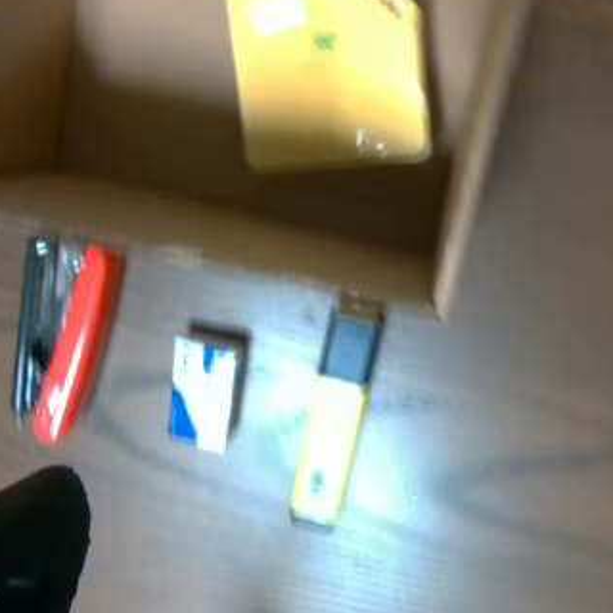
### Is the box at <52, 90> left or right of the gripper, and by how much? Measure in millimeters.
Left 147 millimeters.

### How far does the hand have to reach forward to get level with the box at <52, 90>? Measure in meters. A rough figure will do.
0.21 meters.

